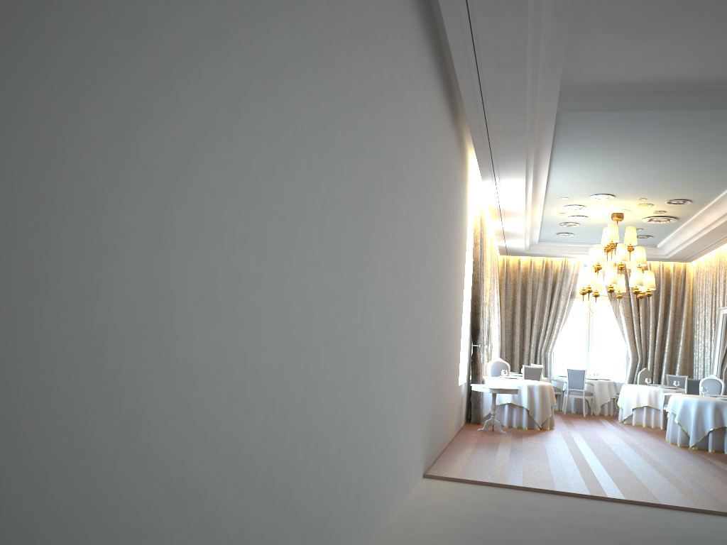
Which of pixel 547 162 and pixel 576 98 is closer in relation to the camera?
pixel 576 98

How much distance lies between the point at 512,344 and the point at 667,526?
12.1 meters

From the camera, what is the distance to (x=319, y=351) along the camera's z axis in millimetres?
3118

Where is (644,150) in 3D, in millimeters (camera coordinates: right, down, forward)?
(3960, -1713, 8857)

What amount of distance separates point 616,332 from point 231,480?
2332 cm

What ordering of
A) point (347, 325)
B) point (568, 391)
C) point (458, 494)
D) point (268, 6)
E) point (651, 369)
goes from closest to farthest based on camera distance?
point (268, 6) < point (347, 325) < point (458, 494) < point (568, 391) < point (651, 369)

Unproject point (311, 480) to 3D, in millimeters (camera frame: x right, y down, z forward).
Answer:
(-256, 1024, 3093)

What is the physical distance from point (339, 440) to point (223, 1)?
238 centimetres

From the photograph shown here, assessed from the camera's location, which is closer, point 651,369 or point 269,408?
point 269,408

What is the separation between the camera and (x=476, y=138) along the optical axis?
8.07 metres

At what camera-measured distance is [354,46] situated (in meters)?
3.48

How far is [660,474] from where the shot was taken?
7831mm

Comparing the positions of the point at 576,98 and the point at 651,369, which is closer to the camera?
the point at 576,98

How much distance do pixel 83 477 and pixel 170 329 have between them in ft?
1.53

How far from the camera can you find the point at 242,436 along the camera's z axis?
2.30 meters

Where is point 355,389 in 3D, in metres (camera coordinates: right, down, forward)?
(-0.05, 0.71, 3.83)

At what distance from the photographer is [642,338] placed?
656 inches

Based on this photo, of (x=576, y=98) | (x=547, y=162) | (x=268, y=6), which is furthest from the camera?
(x=547, y=162)

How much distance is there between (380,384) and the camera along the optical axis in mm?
4502

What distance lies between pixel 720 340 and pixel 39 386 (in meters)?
14.6

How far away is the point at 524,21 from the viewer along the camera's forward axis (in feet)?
16.9

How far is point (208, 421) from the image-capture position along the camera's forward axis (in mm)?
2042

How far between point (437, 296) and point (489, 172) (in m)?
3.16
